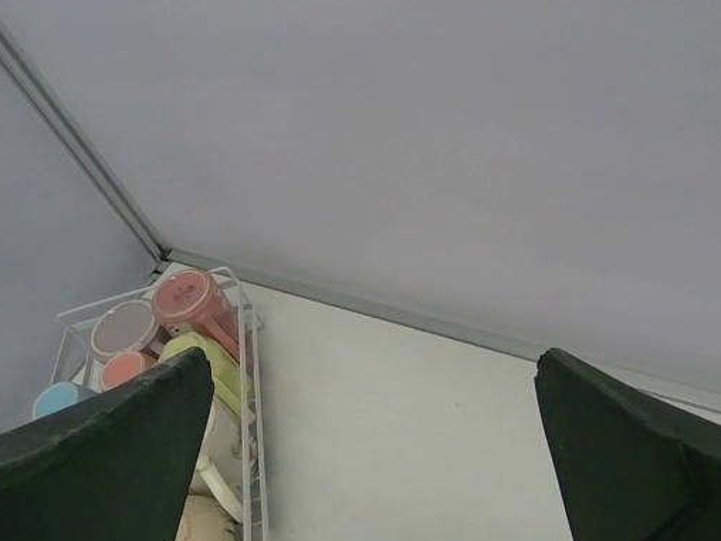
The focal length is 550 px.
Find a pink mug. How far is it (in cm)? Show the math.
Location: (189, 303)
Edge pixels: (157, 291), (236, 322)
Apparent size = √((236 - 157)² + (322 - 291)²) = 85 px
True size ≈ 10.7 cm
Distance = focal length × true size / apparent size = 550 × 10.7 / 85 = 69.2 cm
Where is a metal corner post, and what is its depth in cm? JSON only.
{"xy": [39, 91], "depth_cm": 78.8}
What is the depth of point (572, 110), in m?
0.451
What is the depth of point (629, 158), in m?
0.461
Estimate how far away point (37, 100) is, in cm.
79.2
